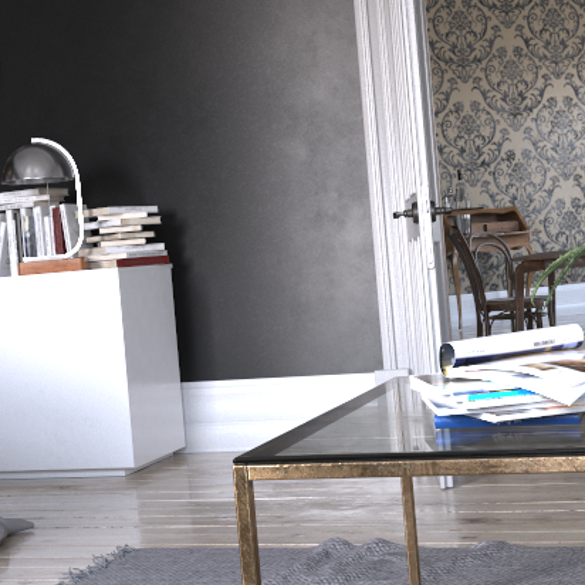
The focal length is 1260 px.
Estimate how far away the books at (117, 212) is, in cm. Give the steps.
Opposite edges: (84, 213), (158, 210)
Real size ≈ 33.2 cm
Size in the image = √((158 - 84)² + (213 - 210)²) = 74 px
Distance from the camera = focal length · real size / size in the image = 1260 · 33.2 / 74 = 565.3 cm
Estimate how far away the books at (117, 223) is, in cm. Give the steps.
Opposite edges: (85, 226), (160, 222)
Real size ≈ 34.3 cm
Size in the image = √((160 - 85)² + (226 - 222)²) = 75 px
Distance from the camera = focal length · real size / size in the image = 1260 · 34.3 / 75 = 576.2 cm
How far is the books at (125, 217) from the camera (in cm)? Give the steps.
Opposite edges: (96, 221), (147, 212)
Real size ≈ 23.4 cm
Size in the image = √((147 - 96)² + (221 - 212)²) = 52 px
Distance from the camera = focal length · real size / size in the image = 1260 · 23.4 / 52 = 567.0 cm
